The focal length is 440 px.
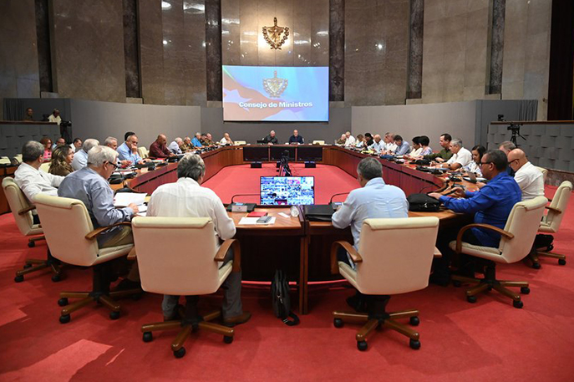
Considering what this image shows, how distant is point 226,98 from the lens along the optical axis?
49.2ft

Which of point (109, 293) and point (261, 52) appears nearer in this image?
point (109, 293)

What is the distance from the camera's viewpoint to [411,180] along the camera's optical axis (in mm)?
6474

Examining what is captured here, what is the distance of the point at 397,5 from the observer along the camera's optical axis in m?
14.5

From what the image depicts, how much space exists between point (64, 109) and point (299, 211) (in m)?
9.14

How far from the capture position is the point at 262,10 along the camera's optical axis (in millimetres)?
15475

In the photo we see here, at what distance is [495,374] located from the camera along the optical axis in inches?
87.3

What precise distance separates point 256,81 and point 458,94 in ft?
21.3

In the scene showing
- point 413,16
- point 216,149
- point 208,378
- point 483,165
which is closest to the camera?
point 208,378

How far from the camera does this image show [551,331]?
2.68 metres

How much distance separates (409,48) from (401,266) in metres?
13.7

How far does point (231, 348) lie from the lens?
249cm

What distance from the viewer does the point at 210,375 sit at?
7.28ft

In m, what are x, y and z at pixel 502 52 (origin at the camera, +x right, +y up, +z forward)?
(5.93, 3.82, 12.05)

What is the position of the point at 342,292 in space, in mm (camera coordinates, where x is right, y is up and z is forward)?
(411, -760, 3273)

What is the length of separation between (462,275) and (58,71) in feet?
38.0

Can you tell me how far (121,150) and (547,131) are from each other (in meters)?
7.82

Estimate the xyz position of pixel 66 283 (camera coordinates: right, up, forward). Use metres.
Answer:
(-1.75, -0.74, 3.48)

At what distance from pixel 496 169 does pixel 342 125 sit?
1235 cm

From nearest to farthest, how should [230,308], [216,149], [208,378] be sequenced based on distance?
[208,378]
[230,308]
[216,149]

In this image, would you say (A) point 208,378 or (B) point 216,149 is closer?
(A) point 208,378

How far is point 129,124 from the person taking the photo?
12.6m

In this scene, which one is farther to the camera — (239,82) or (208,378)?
(239,82)
